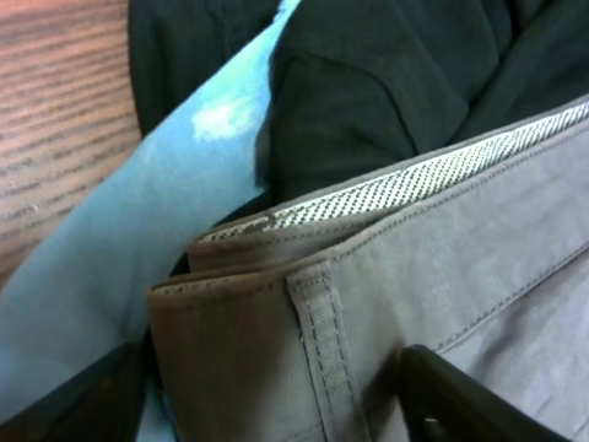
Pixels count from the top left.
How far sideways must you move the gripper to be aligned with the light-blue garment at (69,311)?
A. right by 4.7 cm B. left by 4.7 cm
B. left by 4.7 cm
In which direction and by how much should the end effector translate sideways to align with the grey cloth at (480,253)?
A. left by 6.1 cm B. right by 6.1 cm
B. right by 6.1 cm
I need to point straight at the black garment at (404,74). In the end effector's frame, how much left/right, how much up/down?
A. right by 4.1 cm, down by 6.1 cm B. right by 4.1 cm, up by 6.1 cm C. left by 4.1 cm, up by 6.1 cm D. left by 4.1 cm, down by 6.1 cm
B. right by 4.1 cm, up by 6.1 cm
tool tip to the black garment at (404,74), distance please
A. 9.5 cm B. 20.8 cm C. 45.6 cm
A. 9.5 cm
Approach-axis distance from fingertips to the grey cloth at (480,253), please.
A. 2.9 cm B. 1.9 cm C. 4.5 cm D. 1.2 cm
A. 2.9 cm
